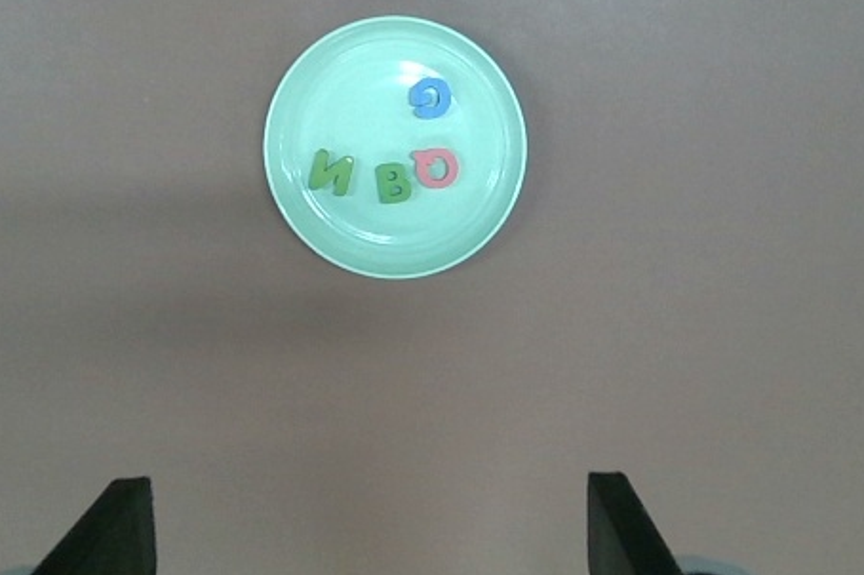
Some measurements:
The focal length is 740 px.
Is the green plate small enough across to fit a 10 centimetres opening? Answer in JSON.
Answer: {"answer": false}
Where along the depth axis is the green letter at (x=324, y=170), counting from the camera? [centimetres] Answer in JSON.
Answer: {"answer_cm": 57.7}
